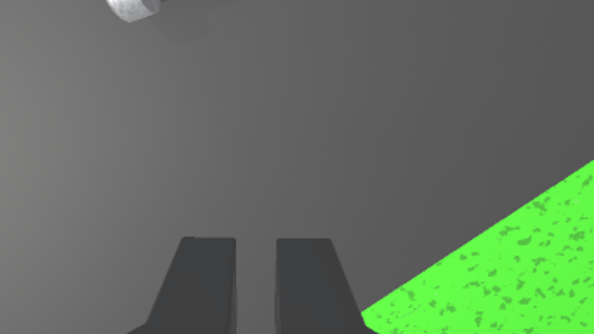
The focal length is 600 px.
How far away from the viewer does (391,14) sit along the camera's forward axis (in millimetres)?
192

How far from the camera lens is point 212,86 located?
0.676 feet

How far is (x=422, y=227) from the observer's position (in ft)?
0.730

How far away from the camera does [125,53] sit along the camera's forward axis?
0.203m

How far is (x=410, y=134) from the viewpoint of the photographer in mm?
208

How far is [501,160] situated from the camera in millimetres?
210

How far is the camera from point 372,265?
0.231 metres

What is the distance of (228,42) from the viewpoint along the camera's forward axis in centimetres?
19.9
